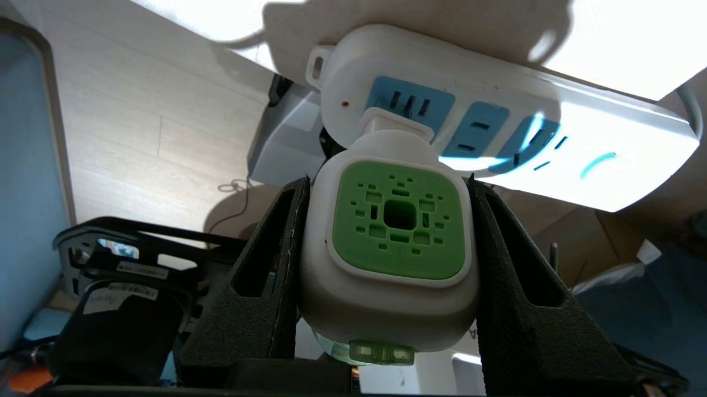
Tell me how far it is between the surface at x=573, y=209 and the power strip located at x=552, y=137. I need it in m.
Answer:
Roughly 1.265 metres.
distance camera the power strip located at x=552, y=137
I need it in m.
Answer:
Roughly 0.173 metres.
how far between the surface at x=454, y=254 and the surface at x=321, y=226
I need it in m.
Answer:
Roughly 0.034 metres.
Next: depth of the surface at x=164, y=70 minus depth of the surface at x=421, y=208. I need it in m.
Answer:
Roughly 0.927 metres.
What depth does the camera see the surface at x=454, y=254 at, in m?
Answer:
Roughly 0.088 metres.
